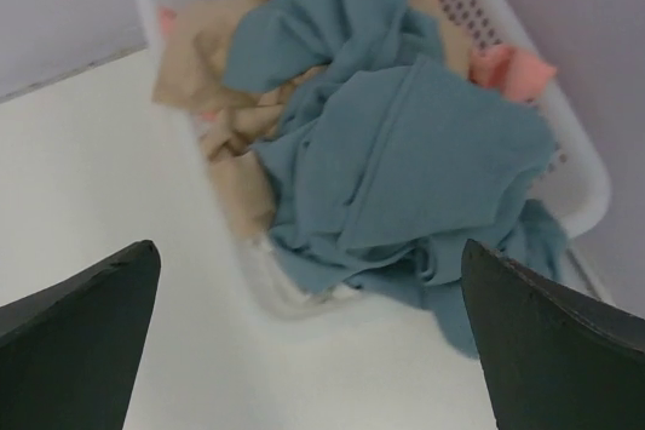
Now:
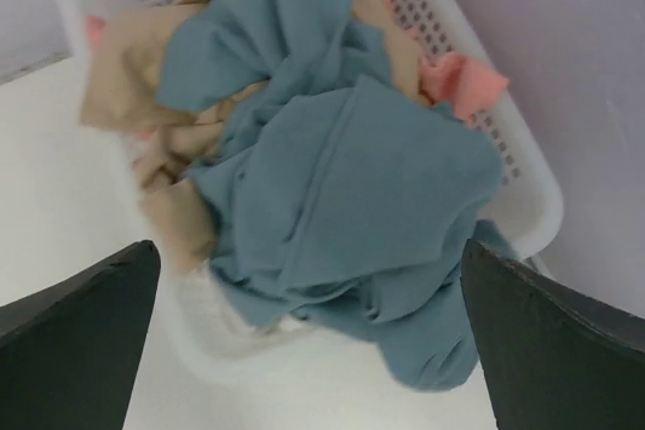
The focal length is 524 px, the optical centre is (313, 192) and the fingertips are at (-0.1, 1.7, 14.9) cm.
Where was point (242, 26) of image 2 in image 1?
[306, 12]
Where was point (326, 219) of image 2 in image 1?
[385, 184]
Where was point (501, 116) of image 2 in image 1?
[549, 104]
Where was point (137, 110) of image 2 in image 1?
[204, 91]
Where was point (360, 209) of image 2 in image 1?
[418, 175]
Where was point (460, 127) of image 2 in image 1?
[512, 104]
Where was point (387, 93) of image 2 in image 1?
[444, 71]
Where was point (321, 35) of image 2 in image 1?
[381, 19]
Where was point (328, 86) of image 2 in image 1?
[388, 65]
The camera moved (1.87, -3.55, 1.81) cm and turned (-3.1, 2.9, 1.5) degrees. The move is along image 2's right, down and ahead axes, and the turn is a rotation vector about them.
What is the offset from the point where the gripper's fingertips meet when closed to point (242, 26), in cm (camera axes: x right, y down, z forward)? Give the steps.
In image 1: (306, 12)
Lens distortion: small
With the camera's turn undone = (306, 12) rotated by (3.1, -2.9, -1.5) degrees = (274, -20)
Disparity in y = -20 − 26 = -46 px
Pixels from centre = -20 − 192 = -212 px
Depth = (focal length × move down − pixels from centre × move ahead) / disparity = (524 × (-3.55) − (-212) × 1.81) / (-46) = (-1860.2 − (-383.72)) / (-46) = -1476.48 / (-46) = 32.1 cm
Right of the camera = (x − centre x) × depth / focal length = (242 − 313) × 32.1 / 524 = -4.3 cm
Down from the camera = (y − centre y) × depth / focal length = (26 − 192) × 32.1 / 524 = -10.2 cm
From the fingertips = (right, down, depth) − fingertips = (-4.3, -10.2, 32.1) − (-0.1, 1.7, 14.9) = (-4.2, -11.9, 17.2) cm
Between the fingers? no
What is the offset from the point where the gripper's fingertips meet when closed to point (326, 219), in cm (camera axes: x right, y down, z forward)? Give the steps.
In image 1: (385, 184)
Lens distortion: small
With the camera's turn undone = (385, 184) rotated by (3.1, -2.9, -1.5) degrees = (358, 154)
Disparity in y = 154 − 219 = -65 px
Pixels from centre = 154 − 192 = -38 px
Depth = (focal length × move down − pixels from centre × move ahead) / disparity = (524 × (-3.55) − (-38) × 1.81) / (-65) = (-1860.2 − (-68.78)) / (-65) = -1791.42 / (-65) = 27.6 cm
Right of the camera = (x − centre x) × depth / focal length = (326 − 313) × 27.6 / 524 = 0.7 cm
Down from the camera = (y − centre y) × depth / focal length = (219 − 192) × 27.6 / 524 = 1.4 cm
From the fingertips = (right, down, depth) − fingertips = (0.7, 1.4, 27.6) − (-0.1, 1.7, 14.9) = (0.8, -0.3, 12.7) cm
Between the fingers? no
